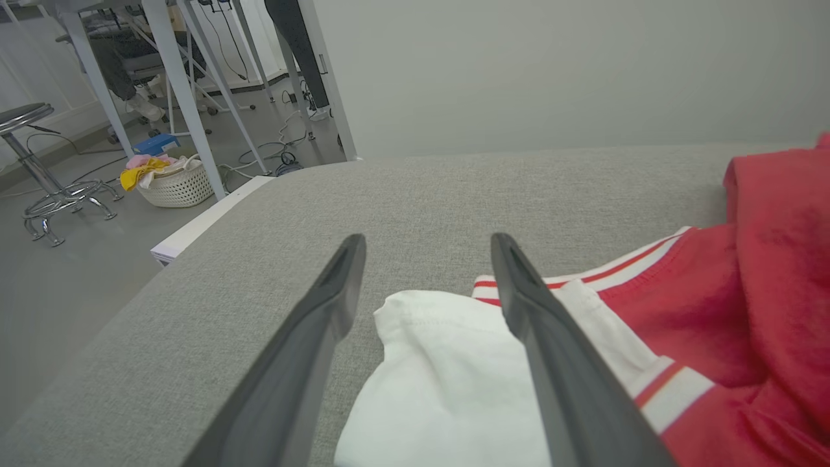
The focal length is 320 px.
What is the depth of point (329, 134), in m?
1.634
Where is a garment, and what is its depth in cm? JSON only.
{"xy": [289, 20], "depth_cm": 114.8}
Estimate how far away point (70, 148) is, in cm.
204.9
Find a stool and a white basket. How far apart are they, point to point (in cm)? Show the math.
Stool: pixel (67, 196), depth ≈ 119.7 cm
White basket: pixel (179, 189), depth ≈ 112.0 cm
Difference across the image ≈ 54.3 cm
Depth difference = 119.7 − 112.0 = 7.7 cm
Distance = √(difference across the image² + depth difference²) = √(54.3² + 7.7²) = 54.8 cm
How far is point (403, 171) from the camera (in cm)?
36.6
